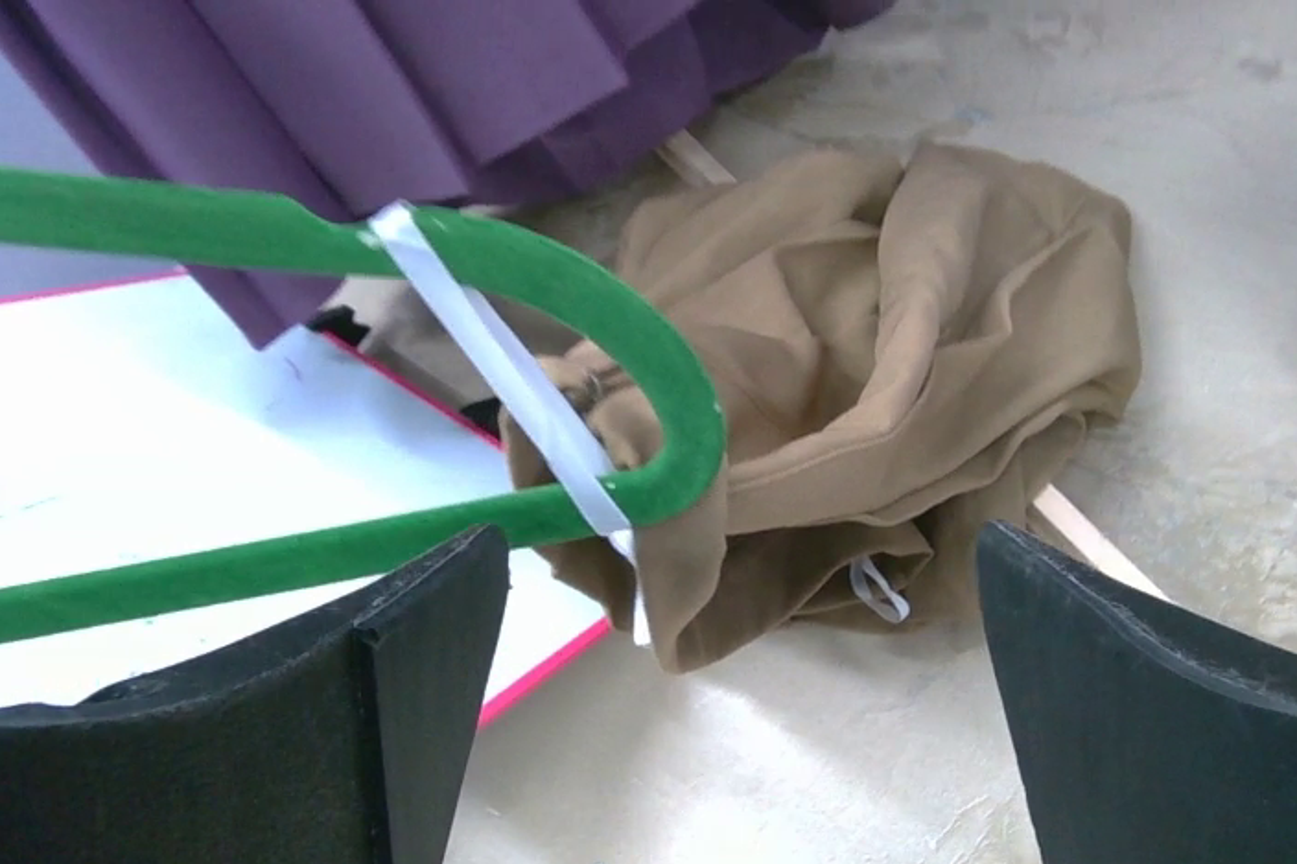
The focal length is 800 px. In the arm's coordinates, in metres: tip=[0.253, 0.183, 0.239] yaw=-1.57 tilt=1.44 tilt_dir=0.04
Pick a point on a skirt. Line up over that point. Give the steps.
Skirt: pixel (876, 352)
Spot straight below the gripper: (890, 755)
Offset right in the image: about 0.020 m
Offset up in the image: about 0.122 m
Image right, in the arm's axes = (cos(yaw), sin(yaw)) = (cos(-1.57), sin(-1.57)) = (0.001, -1.000)
Image up, in the arm's axes = (-sin(yaw), cos(yaw)) = (1.000, 0.001)
Move = offset right * image right + offset up * image up = 0.020 * (0.001, -1.000) + 0.122 * (1.000, 0.001) = (0.122, -0.020) m
Goal = tip + move = (0.253, 0.183) + (0.122, -0.020) = (0.375, 0.163) m
Distance to move = sqrt(0.122^2 + (-0.020)^2) = 0.124 m
Already lined up (within 0.02 m)? 0.124 >= 0.02, so no
